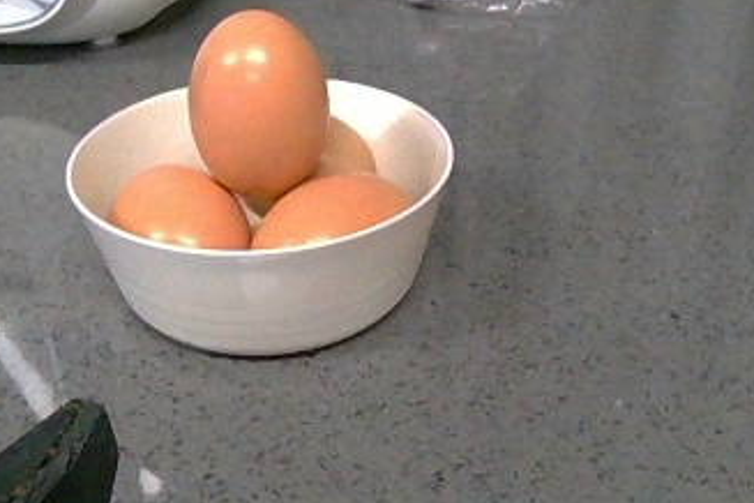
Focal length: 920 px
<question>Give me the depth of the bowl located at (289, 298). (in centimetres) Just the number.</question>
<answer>25.2</answer>
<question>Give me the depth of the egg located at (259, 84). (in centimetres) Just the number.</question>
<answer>26.3</answer>
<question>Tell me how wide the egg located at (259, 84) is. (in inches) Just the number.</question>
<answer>1.6</answer>
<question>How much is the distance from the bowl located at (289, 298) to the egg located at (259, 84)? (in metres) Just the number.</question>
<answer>0.062</answer>
